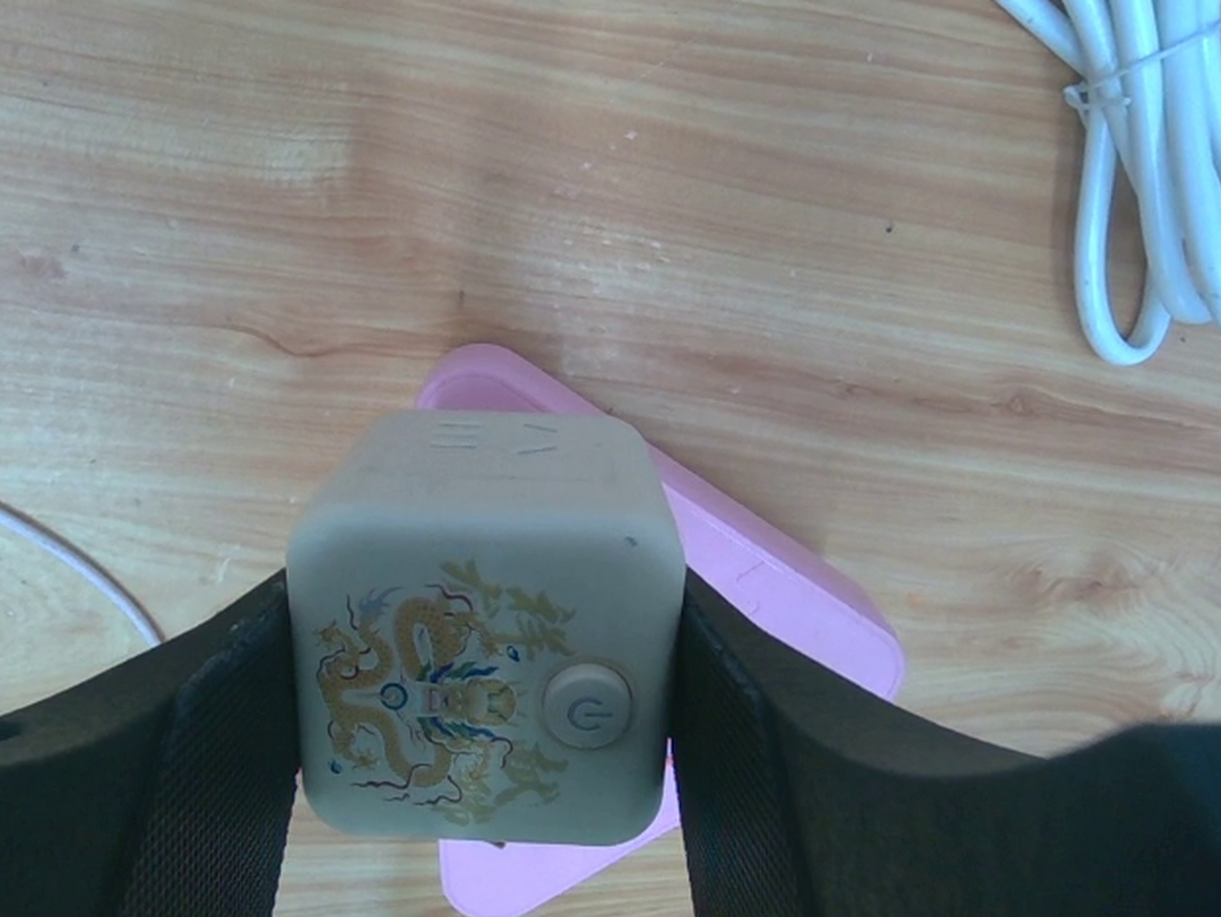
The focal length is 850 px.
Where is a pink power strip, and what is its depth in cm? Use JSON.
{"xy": [772, 578], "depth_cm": 19.6}
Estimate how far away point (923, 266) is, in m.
0.229
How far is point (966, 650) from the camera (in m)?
0.266
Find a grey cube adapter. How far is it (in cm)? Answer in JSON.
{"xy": [487, 568], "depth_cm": 10.9}
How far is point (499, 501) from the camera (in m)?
0.112
